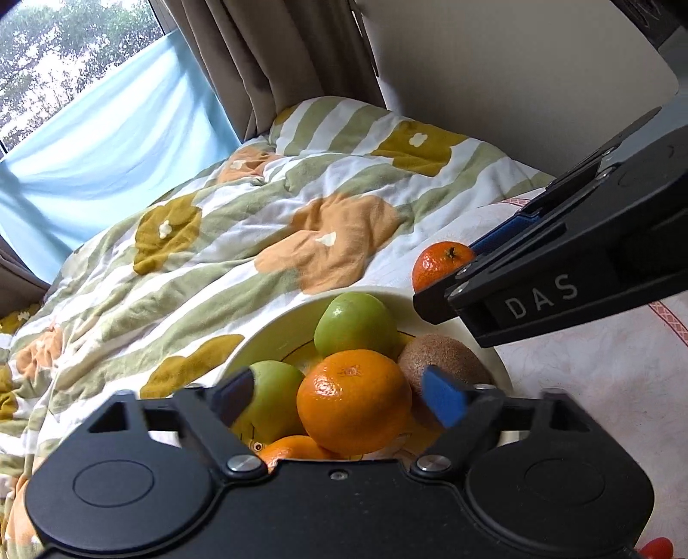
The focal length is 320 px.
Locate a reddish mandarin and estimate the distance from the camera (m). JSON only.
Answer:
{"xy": [443, 265], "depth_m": 0.147}

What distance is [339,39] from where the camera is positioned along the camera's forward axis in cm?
93.6

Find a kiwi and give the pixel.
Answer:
(443, 359)

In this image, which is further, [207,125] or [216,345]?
[207,125]

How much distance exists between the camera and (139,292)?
66.8 centimetres

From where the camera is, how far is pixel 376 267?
21.66 inches

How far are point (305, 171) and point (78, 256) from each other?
2.948ft

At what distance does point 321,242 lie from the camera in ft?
1.951

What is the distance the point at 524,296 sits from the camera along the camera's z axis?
0.216 feet

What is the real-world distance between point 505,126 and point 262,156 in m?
0.759

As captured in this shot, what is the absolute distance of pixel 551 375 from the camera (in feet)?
0.598

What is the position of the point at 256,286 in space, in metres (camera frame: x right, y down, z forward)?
(-0.145, -0.022, 0.557)

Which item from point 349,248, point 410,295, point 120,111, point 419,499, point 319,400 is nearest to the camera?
point 419,499

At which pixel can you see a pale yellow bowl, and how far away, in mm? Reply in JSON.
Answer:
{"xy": [275, 340], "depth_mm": 237}

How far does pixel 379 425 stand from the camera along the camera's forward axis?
0.154 meters

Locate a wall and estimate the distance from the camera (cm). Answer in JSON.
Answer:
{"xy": [495, 65], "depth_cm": 61.2}

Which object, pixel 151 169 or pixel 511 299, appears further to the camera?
pixel 151 169

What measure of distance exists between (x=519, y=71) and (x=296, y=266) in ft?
2.452

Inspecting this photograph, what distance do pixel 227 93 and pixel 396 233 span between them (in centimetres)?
84.9

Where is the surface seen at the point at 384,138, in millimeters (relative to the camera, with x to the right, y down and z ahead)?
(124, -436, 790)

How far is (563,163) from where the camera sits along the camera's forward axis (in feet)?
2.086

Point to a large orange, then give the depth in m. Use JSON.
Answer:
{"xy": [354, 402], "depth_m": 0.153}
